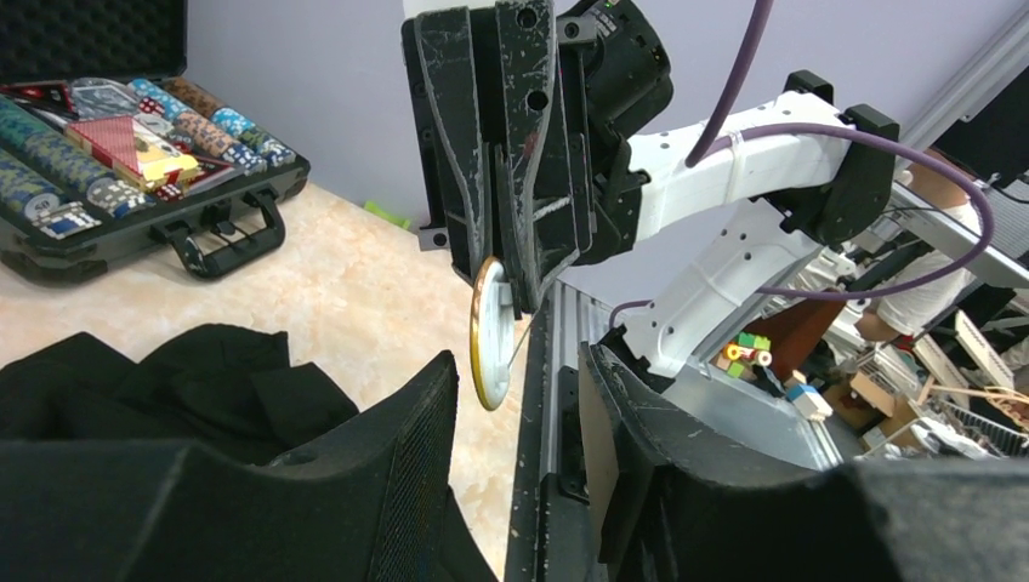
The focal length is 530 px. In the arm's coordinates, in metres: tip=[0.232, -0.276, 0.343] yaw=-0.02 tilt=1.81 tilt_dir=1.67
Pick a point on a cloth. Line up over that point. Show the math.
Cloth: at (216, 391)
Where the gripper would land: (515, 371)
Offset right in the image ≈ -0.130 m
Offset up in the image ≈ 0.178 m, after correcting for the viewing angle (in raw pixels, the point is below the landing spot)
Image right, in the arm's axes = (cos(yaw), sin(yaw)) = (cos(-0.02), sin(-0.02)) = (1.000, -0.020)
Image up, in the arm's axes = (-sin(yaw), cos(yaw)) = (0.020, 1.000)
Move = offset right × image right + offset up × image up = -0.130 × (1.000, -0.020) + 0.178 × (0.020, 1.000) = (-0.126, 0.181) m
Target = tip + move = (0.232, -0.276) + (-0.126, 0.181) = (0.106, -0.095) m
Distance to move = √((-0.126)² + 0.181²) = 0.221 m
Already lined up (within 0.02 m)? 0.221 ≥ 0.02, so no
